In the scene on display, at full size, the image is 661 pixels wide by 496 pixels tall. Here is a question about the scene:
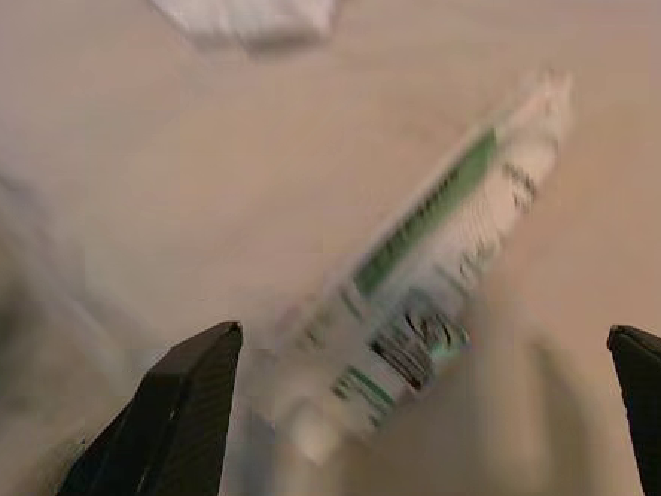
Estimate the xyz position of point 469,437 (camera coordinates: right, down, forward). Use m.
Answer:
(0.037, 0.051, 0.158)

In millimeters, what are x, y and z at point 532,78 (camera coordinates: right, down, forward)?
(73, -61, 214)

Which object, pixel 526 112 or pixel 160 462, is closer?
pixel 160 462

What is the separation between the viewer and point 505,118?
8.08 inches

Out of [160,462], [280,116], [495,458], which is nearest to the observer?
[160,462]

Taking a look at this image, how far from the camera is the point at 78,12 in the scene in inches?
9.43

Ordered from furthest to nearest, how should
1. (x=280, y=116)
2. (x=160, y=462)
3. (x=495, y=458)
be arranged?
1. (x=280, y=116)
2. (x=495, y=458)
3. (x=160, y=462)

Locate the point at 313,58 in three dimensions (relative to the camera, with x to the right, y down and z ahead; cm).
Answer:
(-0.6, -6.8, 22.0)

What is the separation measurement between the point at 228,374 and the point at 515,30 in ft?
0.60

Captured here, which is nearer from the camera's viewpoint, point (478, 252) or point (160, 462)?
point (160, 462)

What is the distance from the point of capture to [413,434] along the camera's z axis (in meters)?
0.16

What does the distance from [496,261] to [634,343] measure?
0.08 meters

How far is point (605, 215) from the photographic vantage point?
18.7cm

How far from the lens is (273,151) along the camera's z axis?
204 millimetres

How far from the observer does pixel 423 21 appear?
0.23 meters

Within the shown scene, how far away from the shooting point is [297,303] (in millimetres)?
175

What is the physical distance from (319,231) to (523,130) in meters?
0.08

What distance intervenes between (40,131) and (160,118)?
47 mm

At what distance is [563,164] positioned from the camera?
0.20 m

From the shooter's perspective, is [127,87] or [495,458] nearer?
[495,458]

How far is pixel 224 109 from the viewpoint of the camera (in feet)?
0.70

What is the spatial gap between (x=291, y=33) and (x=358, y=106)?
1.64 inches

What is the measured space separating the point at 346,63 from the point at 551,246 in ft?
0.32
